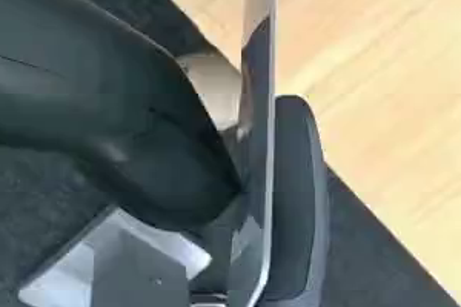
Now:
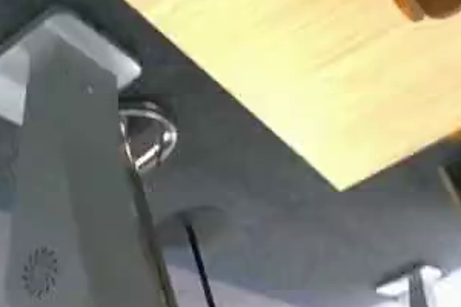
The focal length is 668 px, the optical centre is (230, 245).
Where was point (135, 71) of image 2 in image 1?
[205, 260]
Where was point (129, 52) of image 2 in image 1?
[198, 242]
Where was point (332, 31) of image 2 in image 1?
out of view
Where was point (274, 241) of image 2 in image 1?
out of view
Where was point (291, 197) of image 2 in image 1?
out of view
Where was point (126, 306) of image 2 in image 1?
out of view
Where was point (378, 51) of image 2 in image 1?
out of view
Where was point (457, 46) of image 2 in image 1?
out of view
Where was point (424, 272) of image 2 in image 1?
out of view
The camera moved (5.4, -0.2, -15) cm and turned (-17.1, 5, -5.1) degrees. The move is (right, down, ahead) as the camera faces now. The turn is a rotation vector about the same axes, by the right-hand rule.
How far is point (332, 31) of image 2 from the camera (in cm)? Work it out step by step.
Same point in image 1: out of view, so can't triangulate
Depth by eye ≈ 46.8 cm
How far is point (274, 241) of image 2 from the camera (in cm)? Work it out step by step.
Same point in image 1: out of view, so can't triangulate
Depth by eye ≈ 268.4 cm
